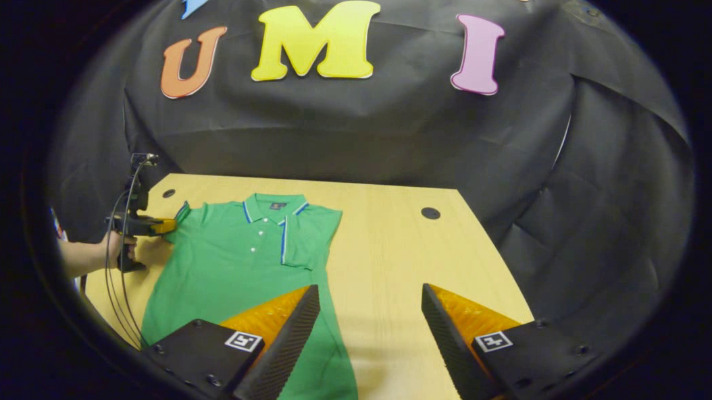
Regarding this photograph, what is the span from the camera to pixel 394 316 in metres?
0.309

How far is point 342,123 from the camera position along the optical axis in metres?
0.571

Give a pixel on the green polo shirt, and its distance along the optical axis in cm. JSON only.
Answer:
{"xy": [240, 265], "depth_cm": 37.3}

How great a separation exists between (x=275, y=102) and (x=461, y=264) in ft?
2.203

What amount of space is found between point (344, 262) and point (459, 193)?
48.5 cm

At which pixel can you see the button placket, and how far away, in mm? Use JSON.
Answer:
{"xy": [261, 233], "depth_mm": 458}

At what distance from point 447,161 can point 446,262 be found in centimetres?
37.4

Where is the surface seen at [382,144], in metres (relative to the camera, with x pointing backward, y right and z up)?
(-0.606, 0.074, 0.184)

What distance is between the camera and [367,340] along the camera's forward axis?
0.268 meters

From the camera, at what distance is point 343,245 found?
17.89 inches

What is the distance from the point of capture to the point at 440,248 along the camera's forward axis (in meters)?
0.452

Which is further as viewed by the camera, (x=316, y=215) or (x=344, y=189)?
(x=344, y=189)

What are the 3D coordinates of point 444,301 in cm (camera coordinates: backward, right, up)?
(-11.2, 5.3, -7.2)

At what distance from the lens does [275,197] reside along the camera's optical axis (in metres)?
0.584

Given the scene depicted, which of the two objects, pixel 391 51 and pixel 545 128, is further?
pixel 545 128

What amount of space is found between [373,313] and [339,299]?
0.065 m

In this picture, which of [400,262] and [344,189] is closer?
[400,262]

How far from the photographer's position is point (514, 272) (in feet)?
2.363

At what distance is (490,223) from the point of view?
0.749 metres
